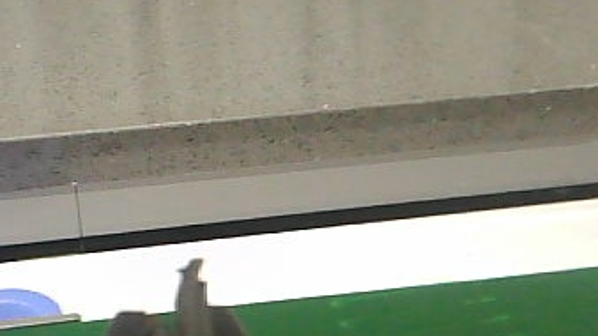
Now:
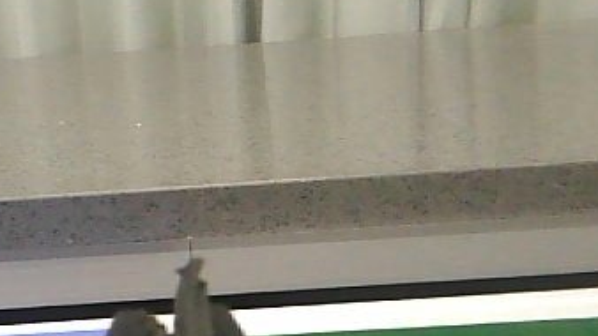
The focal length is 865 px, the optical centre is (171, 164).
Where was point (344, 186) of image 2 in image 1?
[229, 128]
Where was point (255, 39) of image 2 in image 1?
out of view
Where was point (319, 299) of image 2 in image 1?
[206, 236]
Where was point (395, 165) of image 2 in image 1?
[281, 102]
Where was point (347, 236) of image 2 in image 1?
[233, 175]
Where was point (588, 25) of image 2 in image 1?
out of view
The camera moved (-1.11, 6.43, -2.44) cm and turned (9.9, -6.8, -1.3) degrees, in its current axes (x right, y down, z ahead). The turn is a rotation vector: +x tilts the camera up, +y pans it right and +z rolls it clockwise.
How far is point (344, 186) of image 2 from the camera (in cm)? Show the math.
Match in image 1: (229, 128)
Lens distortion: small
With the camera's turn undone = (229, 128) rotated by (-9.9, 6.8, 1.3) degrees = (334, 281)
Shift in y = 281 - 186 = 95 px
Pixels from centre = 281 - 164 = 117 px
Depth = (focal length * move down - pixels from centre * move ahead) / shift = (865 * 6.43 - 117 * (-2.44)) / 95 = (5561.95 - (-285.48)) / 95 = 5847.43 / 95 = 61.6 cm
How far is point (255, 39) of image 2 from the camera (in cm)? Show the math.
Match in image 1: out of view, so can't triangulate
Estimated depth ~ 114.9 cm
